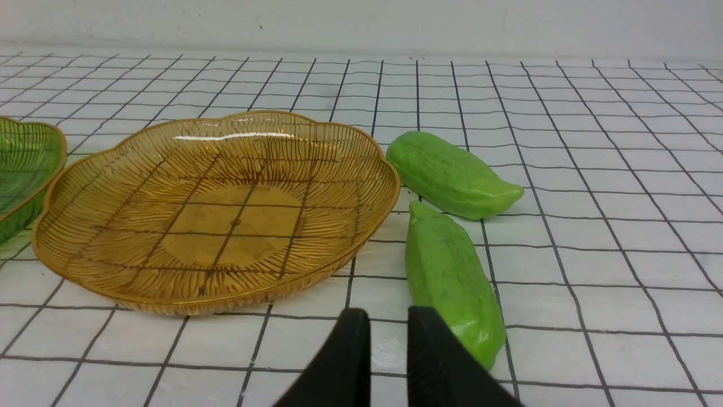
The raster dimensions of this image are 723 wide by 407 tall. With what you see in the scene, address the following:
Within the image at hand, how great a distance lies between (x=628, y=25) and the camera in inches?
27.26

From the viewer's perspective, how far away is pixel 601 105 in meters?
0.589

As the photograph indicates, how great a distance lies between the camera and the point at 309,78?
2.206 ft

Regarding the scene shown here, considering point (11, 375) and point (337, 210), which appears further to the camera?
point (337, 210)

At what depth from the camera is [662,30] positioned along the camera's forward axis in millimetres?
690

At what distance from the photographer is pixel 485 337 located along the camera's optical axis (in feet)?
0.835

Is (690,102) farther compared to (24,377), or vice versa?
(690,102)

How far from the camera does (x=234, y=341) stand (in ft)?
0.982

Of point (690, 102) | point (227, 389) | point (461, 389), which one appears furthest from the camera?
point (690, 102)

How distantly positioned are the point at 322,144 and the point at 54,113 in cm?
33.4

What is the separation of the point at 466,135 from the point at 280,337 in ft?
1.026

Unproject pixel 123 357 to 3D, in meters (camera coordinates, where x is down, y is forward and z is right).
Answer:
(0.081, 0.290, -0.140)

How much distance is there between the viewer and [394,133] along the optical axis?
1.762 feet

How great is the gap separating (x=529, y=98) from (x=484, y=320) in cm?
41.7

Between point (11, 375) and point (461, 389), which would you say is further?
point (11, 375)

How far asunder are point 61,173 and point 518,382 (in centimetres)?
34.2

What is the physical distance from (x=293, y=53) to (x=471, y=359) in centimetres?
72.2

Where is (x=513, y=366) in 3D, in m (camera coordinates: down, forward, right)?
(0.085, 0.285, 0.078)

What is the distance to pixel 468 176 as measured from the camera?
0.383m

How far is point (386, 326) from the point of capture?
1.014 ft

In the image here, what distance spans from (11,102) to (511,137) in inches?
22.40

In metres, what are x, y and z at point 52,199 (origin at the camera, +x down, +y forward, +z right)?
(-0.009, 0.358, -0.222)

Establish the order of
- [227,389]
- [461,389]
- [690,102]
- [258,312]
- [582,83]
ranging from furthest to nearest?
[582,83]
[690,102]
[258,312]
[227,389]
[461,389]
